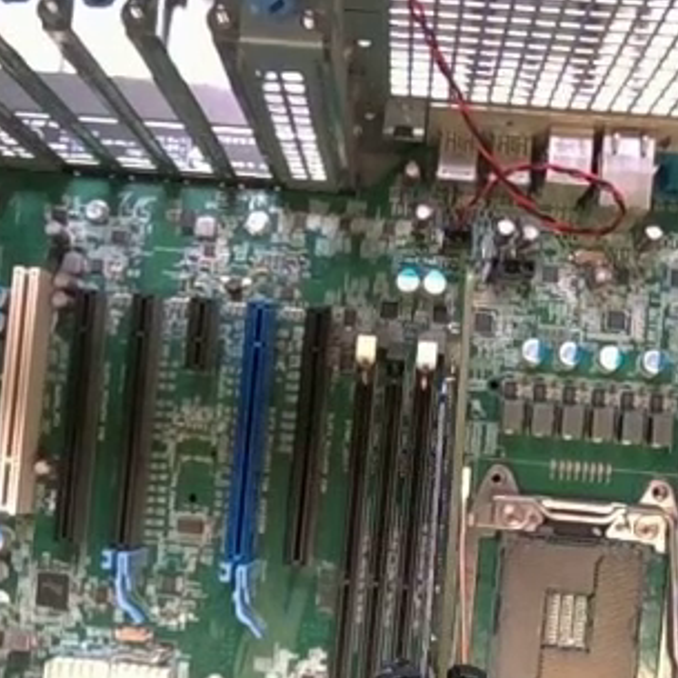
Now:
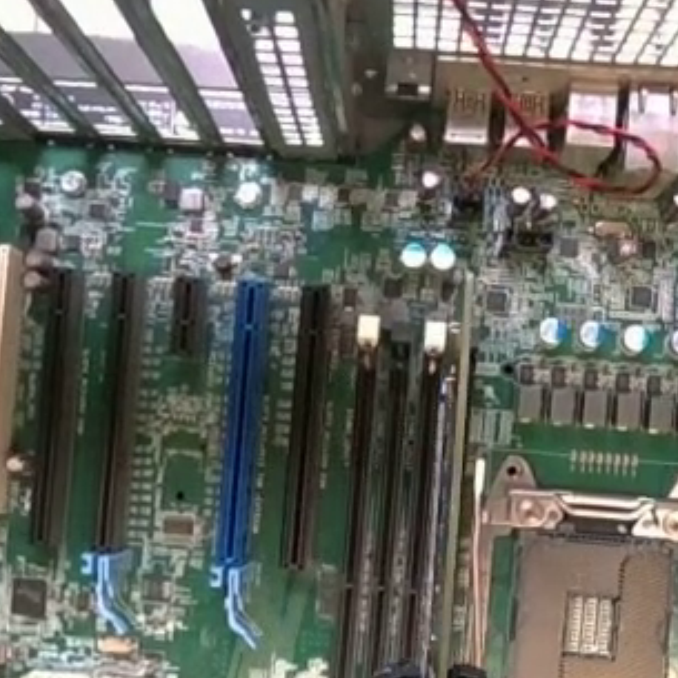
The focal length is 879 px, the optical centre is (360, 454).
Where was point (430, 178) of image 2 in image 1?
[423, 210]
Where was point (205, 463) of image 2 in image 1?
[215, 468]
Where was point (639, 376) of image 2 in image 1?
[613, 392]
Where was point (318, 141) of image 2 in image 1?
[322, 175]
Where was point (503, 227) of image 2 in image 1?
[490, 255]
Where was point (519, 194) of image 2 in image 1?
[504, 225]
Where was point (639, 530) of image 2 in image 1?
[612, 533]
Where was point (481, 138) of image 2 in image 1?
[469, 175]
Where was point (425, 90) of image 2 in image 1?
[419, 132]
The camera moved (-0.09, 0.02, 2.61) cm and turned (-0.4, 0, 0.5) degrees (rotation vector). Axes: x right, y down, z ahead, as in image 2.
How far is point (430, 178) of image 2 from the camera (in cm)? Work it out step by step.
Match in image 1: (423, 210)
Lens distortion: small
Without the rotation = (423, 210) rotated by (0.4, 0, -0.5) degrees = (421, 203)
Parallax in y = 203 − 178 = 25 px
Pixels from centre = 203 − 454 = -251 px
Depth = (focal length × move down − pixels from centre × move ahead) / parallax = (879 × 0.02 − (-251) × 2.61) / 25 = (17.58 − (-655.11)) / 25 = 672.69 / 25 = 26.9 cm
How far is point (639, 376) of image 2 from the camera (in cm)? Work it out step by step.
Match in image 1: (613, 392)
Lens distortion: small
Without the rotation = (613, 392) rotated by (0.4, 0, -0.5) degrees = (613, 384)
Parallax in x = 613 − 639 = -26 px
Pixels from centre = 613 − 360 = 253 px
Depth = (focal length × move right − pixels from centre × move ahead) / parallax = (879 × (-0.09) − 253 × 2.61) / (-26) = (-79.11 − 660.33) / (-26) = -739.44 / (-26) = 28.4 cm
